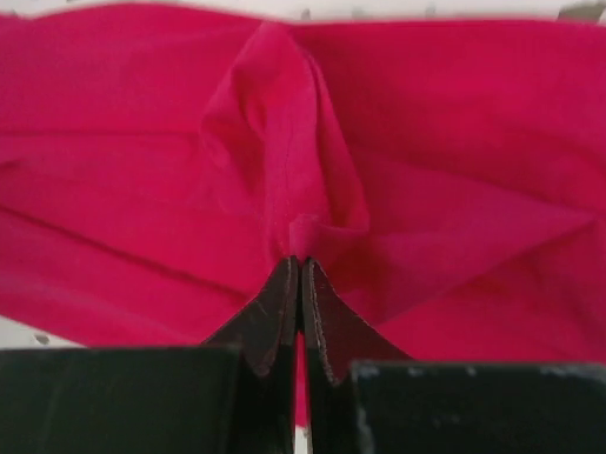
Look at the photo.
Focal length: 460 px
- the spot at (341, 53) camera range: 22.0 centimeters
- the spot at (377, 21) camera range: 21.2 centimeters
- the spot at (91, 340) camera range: 30.9 centimeters
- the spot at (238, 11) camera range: 24.2 centimeters
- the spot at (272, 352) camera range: 7.6 centimeters
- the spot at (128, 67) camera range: 25.7 centimeters
